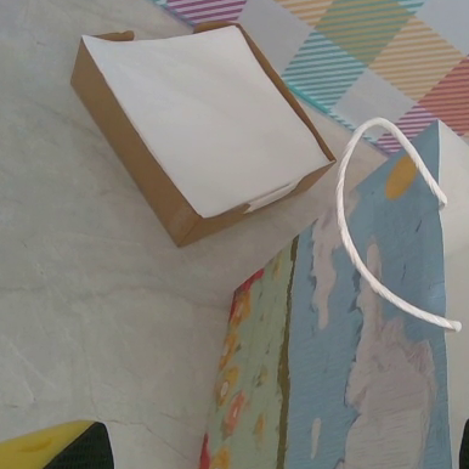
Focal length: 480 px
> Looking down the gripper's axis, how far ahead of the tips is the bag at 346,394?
Approx. 12.1 centimetres.
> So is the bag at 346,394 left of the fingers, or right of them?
Looks like right.
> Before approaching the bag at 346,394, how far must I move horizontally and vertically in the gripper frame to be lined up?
The gripper should go 3.2 centimetres right and 9.3 centimetres down.
